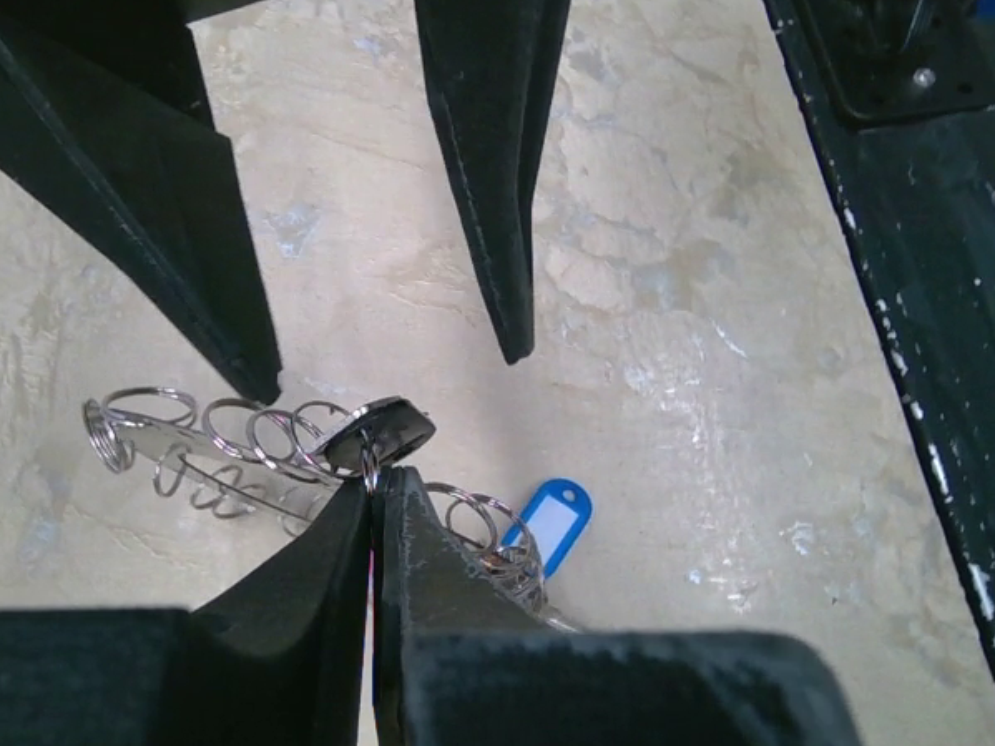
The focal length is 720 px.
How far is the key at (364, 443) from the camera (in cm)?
15.4
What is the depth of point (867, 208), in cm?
31.7
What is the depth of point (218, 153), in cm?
14.0
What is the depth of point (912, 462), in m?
0.279
